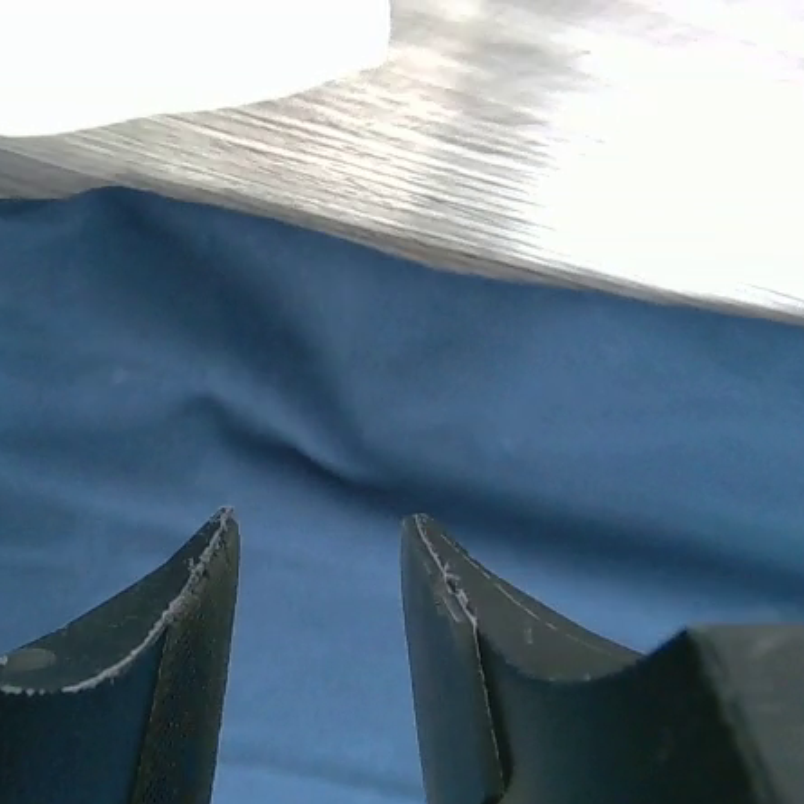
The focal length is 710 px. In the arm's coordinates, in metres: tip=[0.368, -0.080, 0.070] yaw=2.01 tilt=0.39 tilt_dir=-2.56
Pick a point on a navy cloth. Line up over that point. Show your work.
Navy cloth: pixel (47, 380)
Spot straight below the gripper: (338, 403)
Error right in the picture ≈ -0.084 m
Error up in the picture ≈ 0.004 m
Picture right, in the arm's axes = (cos(yaw), sin(yaw)) = (cos(2.01), sin(2.01)) = (-0.425, 0.905)
Picture up, in the arm's axes = (-sin(yaw), cos(yaw)) = (-0.905, -0.425)
Move = error right × picture right + error up × picture up = -0.084 × (-0.425, 0.905) + 0.004 × (-0.905, -0.425) = (0.032, -0.078) m
Target = tip + move = (0.368, -0.080) + (0.032, -0.078) = (0.400, -0.158) m
Length of the move = √(0.032² + (-0.078)²) = 0.084 m
Already lined up (within 0.02 m)? 0.084 ≥ 0.02, so no
